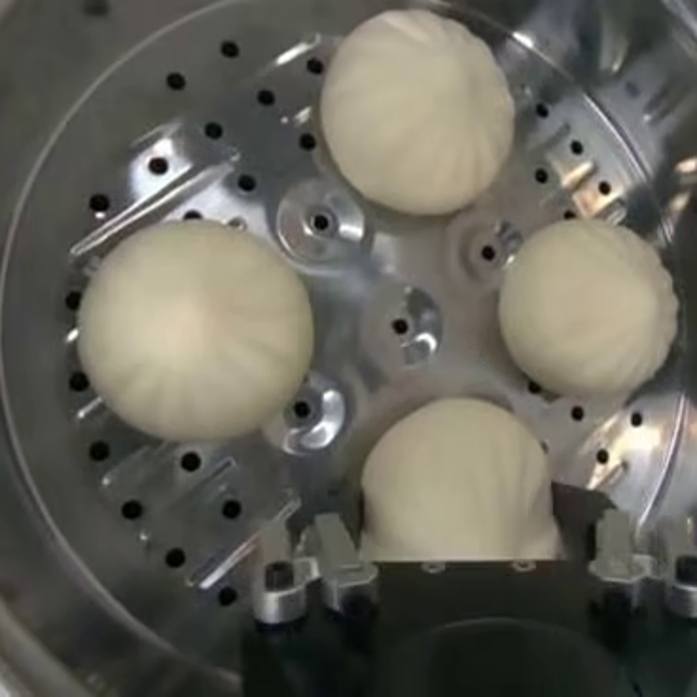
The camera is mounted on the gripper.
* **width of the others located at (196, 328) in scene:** 7.3 cm
